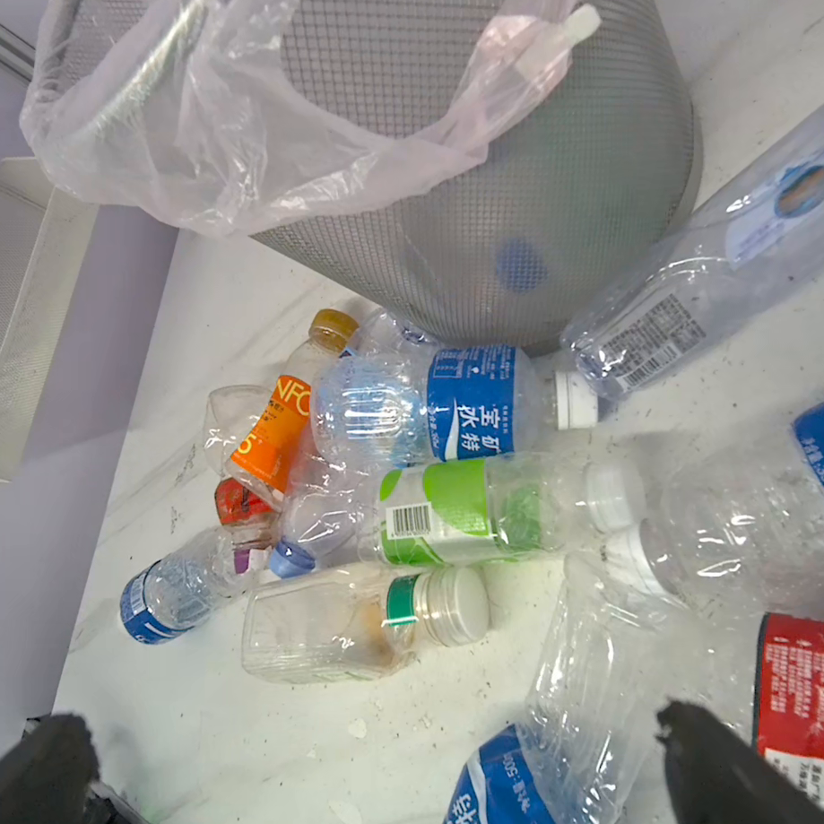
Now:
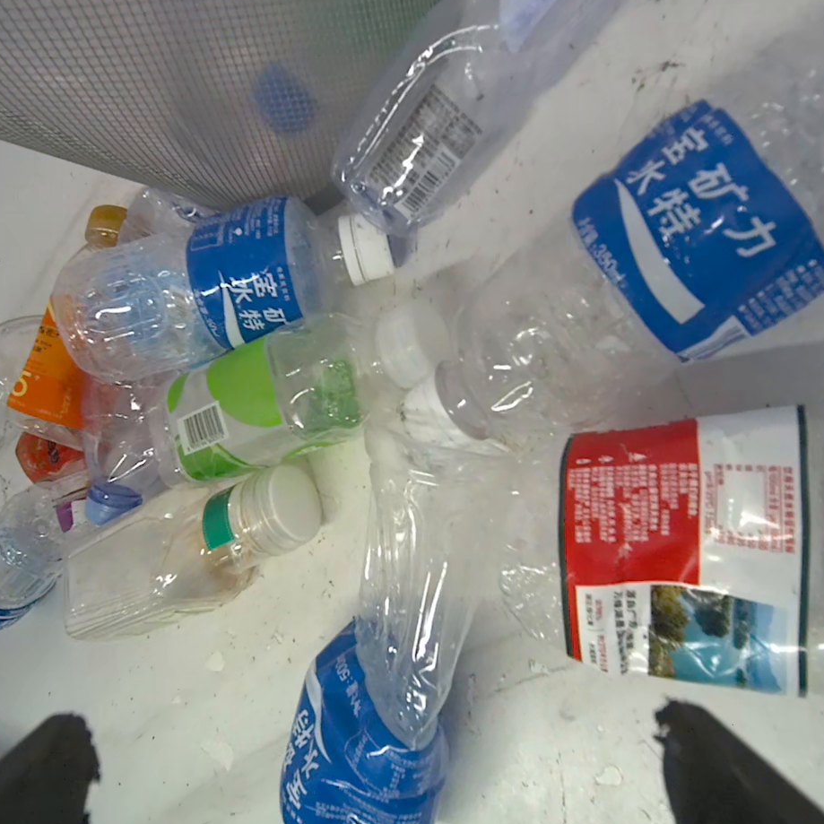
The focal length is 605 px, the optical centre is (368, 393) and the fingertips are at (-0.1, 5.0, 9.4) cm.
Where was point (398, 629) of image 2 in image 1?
[570, 744]
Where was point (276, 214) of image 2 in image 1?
[508, 362]
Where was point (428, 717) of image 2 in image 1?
out of view
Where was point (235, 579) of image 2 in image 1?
[396, 658]
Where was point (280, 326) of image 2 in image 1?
[495, 453]
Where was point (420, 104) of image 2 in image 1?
[656, 306]
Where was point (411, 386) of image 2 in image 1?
[611, 532]
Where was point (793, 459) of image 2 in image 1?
out of view
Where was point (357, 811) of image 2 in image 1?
out of view
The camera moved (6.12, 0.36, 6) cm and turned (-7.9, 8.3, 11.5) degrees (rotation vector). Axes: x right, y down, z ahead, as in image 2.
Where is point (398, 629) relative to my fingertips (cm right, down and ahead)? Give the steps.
Same point in image 1: (570, 744)
Lens distortion: small
Without the rotation = (570, 744) rotated by (7.9, -8.3, -11.5) degrees = (518, 596)
Parallax in x = 518 - 398 = 120 px
Pixels from centre = 518 - 368 = 150 px
Depth = (focal length · move right - pixels from centre · move ahead) / parallax = (605 · 6.12 - 150 · 6) / 120 = (3702.6 - 900) / 120 = 2802.6 / 120 = 23.4 cm
Right of the camera ≈ 1.1 cm
Down from the camera ≈ 8.5 cm
Offset = (right, down, depth) - fingertips = (1.1, 8.5, 23.4) - (-0.1, 5.0, 9.4) = (1.2, 3.5, 14.0) cm
Between the fingers? no
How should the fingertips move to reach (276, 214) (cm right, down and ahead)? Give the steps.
Same point in image 1: (508, 362)
Lens distortion: small
Without the rotation = (508, 362) rotated by (7.9, -8.3, -11.5) degrees = (403, 261)
Parallax in x = 403 - 276 = 127 px
Pixels from centre = 403 - 368 = 35 px
Depth = (focal length · move right - pixels from centre · move ahead) / parallax = (605 · 6.12 - 35 · 6) / 127 = (3702.6 - 210) / 127 = 3492.6 / 127 = 27.5 cm
Right of the camera ≈ -4.2 cm
Down from the camera ≈ -7.6 cm
Offset = (right, down, depth) - fingertips = (-4.2, -7.6, 27.5) - (-0.1, 5.0, 9.4) = (-4.1, -12.6, 18.1) cm
Between the fingers? no
